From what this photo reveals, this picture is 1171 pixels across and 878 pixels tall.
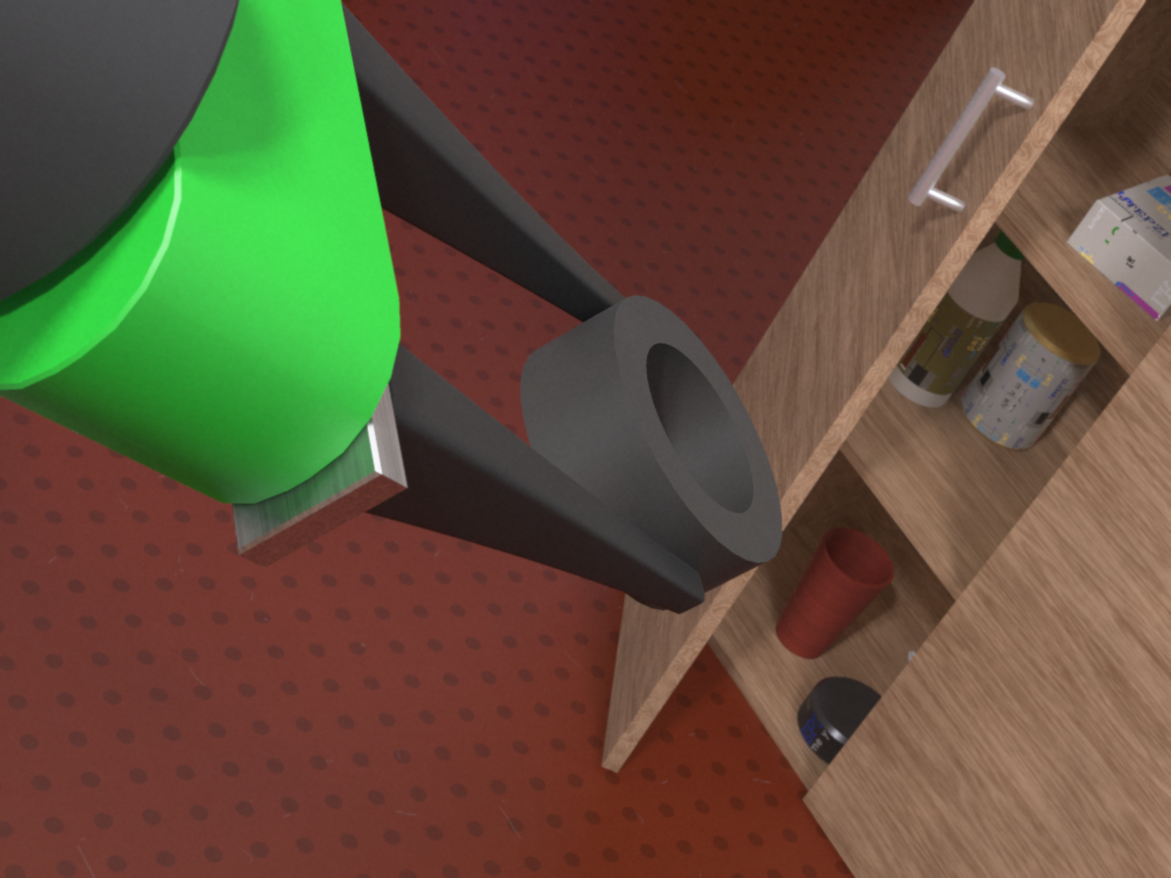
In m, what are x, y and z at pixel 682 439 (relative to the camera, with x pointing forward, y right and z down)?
(0.390, 0.017, 0.000)

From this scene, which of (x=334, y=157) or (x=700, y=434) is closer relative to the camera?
(x=334, y=157)

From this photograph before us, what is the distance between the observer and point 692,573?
1.168 ft

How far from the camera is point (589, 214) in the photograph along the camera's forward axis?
2366mm

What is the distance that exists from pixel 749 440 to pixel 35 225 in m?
0.175

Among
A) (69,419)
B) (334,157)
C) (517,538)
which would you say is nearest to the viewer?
(69,419)

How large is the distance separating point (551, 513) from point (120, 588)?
1.423 metres

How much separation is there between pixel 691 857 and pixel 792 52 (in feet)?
4.605

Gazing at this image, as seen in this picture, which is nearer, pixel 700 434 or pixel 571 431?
pixel 571 431

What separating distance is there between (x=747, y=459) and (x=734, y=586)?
4.144 ft

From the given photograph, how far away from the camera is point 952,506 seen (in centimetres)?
178.4

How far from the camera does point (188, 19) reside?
239 mm

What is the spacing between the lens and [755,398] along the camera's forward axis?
5.825ft

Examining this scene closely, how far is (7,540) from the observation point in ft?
5.505

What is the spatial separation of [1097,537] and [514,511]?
4.354 feet

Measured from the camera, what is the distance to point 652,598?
35.1cm

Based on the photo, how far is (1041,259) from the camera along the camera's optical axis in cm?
162.2

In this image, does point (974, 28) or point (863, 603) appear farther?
point (863, 603)

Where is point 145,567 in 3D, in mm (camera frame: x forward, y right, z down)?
(1719, -342, 100)

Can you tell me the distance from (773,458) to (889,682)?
416 mm

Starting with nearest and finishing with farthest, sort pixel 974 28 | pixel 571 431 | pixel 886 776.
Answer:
pixel 571 431 → pixel 974 28 → pixel 886 776

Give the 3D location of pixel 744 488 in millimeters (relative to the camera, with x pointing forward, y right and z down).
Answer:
(380, 27, 8)

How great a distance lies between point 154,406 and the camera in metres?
0.253
